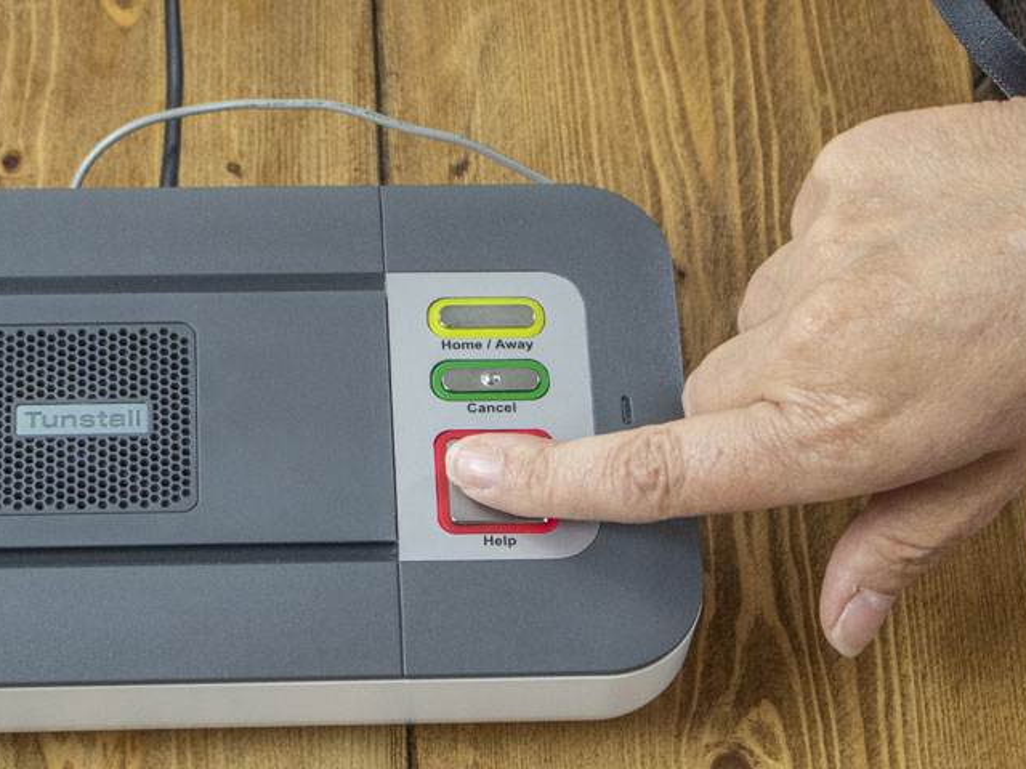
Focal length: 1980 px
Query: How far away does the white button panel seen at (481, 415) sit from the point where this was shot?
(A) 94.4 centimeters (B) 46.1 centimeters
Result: (B)
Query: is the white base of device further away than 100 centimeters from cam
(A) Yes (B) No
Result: (B)
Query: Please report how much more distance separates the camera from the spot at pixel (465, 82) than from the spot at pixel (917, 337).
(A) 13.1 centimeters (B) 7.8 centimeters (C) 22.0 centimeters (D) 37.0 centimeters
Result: (A)
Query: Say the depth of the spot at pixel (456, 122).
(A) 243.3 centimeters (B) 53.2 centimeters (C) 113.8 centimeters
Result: (B)
